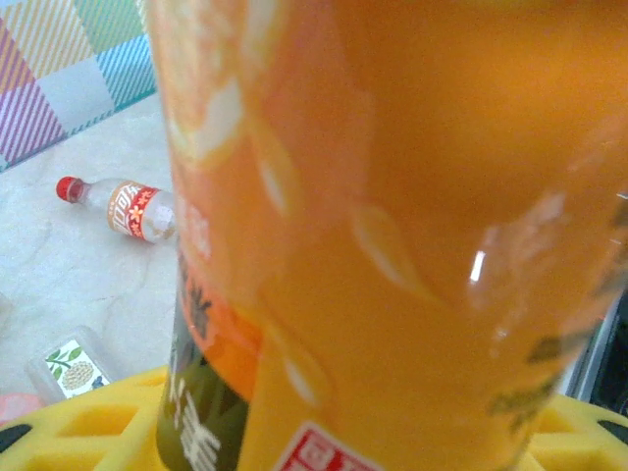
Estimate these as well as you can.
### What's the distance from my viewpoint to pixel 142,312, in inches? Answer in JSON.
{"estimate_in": 16}

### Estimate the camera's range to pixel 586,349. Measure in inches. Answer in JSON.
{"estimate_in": 17}

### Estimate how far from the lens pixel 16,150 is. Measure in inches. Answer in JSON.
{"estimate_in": 21}

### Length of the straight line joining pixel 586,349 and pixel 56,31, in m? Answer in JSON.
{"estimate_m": 0.76}

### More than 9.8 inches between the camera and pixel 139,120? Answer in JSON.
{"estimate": true}

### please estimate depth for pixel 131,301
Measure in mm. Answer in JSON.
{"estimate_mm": 421}

